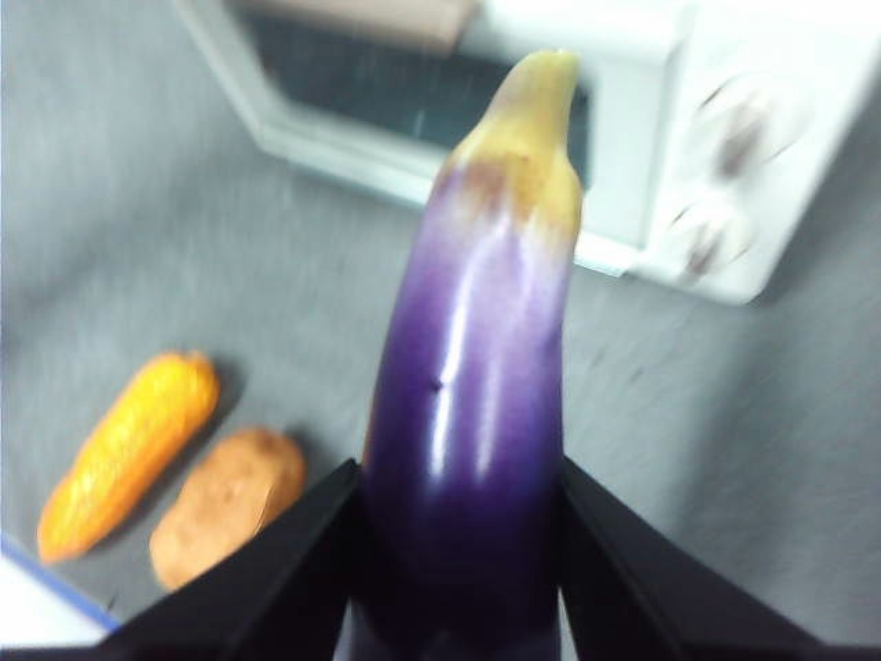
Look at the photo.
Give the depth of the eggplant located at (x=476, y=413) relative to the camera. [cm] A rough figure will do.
approximately 9 centimetres

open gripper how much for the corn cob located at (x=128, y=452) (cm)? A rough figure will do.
approximately 5 centimetres

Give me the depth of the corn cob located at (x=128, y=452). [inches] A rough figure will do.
approximately 14 inches

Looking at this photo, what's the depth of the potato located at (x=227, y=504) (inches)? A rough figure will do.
approximately 13 inches

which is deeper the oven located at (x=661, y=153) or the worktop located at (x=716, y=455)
the worktop

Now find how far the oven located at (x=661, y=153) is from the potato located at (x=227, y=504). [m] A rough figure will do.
approximately 0.28 metres

